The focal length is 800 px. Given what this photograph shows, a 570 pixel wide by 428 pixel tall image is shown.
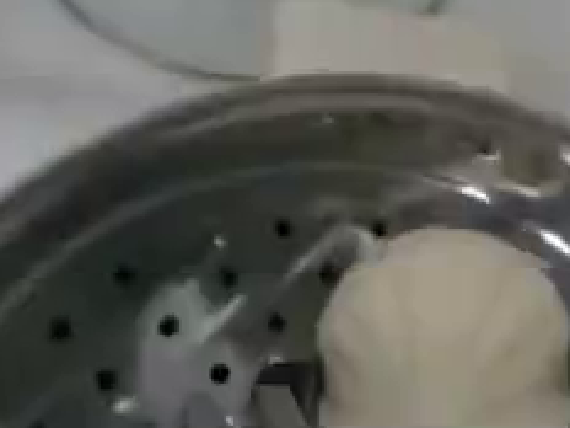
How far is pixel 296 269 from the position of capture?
284mm

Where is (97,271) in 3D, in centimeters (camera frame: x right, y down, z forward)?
(-5.9, 1.8, 27.2)

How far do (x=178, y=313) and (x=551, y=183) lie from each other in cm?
13.0

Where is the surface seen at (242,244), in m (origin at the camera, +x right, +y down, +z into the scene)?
(-0.014, 0.010, 0.284)

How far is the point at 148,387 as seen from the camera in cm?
27.0

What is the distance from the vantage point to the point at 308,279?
284 millimetres

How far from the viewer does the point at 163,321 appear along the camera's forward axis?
27.6 cm

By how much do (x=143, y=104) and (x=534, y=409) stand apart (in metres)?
0.313

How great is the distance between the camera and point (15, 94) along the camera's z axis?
44.0cm

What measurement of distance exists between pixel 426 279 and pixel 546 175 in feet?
0.226

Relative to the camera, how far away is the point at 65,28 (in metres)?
0.450

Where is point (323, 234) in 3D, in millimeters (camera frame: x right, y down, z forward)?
(15, 7, 288)

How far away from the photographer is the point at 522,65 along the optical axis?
47.5 centimetres

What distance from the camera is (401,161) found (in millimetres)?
267

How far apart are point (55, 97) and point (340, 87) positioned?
0.250 m

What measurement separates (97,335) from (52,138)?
19.3 cm

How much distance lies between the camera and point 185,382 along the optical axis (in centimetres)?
27.2
